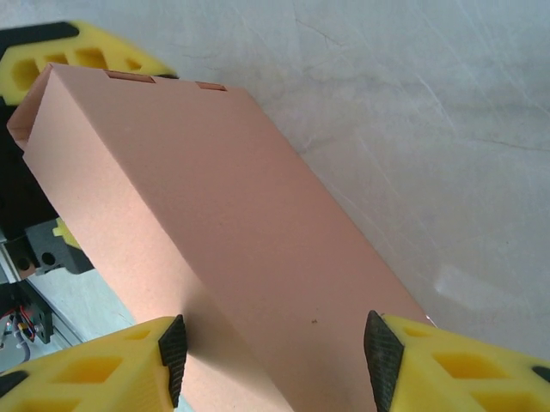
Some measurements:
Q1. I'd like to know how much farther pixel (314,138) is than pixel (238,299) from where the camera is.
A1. 7.4 cm.

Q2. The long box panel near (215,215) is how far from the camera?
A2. Somewhere near 10.8 cm.

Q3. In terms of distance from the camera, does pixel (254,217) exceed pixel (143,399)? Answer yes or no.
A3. Yes

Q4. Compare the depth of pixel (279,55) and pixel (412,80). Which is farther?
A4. That would be pixel (279,55).

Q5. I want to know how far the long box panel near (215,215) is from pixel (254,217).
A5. Roughly 1.7 cm in a straight line.

